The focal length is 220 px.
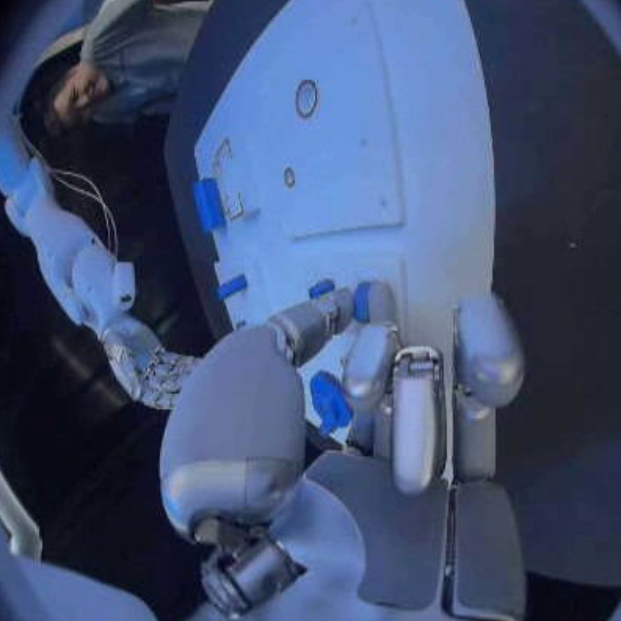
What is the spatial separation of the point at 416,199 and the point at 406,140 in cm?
2.8

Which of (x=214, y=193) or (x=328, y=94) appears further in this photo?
(x=214, y=193)

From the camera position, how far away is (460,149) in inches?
3.18

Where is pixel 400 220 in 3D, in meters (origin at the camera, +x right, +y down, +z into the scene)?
(0.053, -0.044, 0.116)

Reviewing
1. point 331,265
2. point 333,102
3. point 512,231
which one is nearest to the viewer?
point 512,231

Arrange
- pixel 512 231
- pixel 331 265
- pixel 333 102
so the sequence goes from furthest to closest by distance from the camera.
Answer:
pixel 331 265 > pixel 333 102 > pixel 512 231

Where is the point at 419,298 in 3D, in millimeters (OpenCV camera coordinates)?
(70, -7, 126)

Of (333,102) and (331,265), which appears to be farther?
(331,265)

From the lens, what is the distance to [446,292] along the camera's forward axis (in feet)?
0.368

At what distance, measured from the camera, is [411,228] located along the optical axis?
115mm

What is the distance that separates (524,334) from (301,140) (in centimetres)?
18.2

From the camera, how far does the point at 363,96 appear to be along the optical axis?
102mm

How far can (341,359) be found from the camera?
0.668 feet

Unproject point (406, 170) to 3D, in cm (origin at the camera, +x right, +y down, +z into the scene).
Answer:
(5.3, -6.5, 10.5)

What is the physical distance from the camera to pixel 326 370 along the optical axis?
0.234m

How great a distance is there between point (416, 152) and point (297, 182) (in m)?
0.094

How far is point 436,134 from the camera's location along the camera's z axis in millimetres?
86

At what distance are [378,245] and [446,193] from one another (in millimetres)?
52

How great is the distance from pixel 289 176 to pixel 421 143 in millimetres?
106

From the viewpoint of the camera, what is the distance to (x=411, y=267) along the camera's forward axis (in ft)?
0.406

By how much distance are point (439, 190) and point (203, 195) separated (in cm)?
28.8

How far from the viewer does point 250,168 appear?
0.655 feet

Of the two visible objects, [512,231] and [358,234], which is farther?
[358,234]
